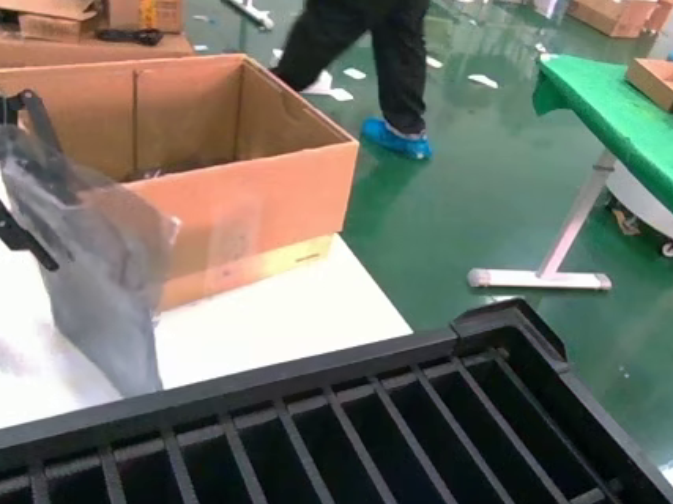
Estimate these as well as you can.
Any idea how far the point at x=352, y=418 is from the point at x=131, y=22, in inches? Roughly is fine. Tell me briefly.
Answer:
The distance is about 75 in.
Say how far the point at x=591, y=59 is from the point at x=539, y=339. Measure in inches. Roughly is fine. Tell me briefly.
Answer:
Just about 167 in.
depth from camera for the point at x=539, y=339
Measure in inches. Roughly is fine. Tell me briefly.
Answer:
Its depth is about 19 in.
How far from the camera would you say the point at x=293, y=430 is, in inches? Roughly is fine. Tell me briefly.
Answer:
That's 16 in.
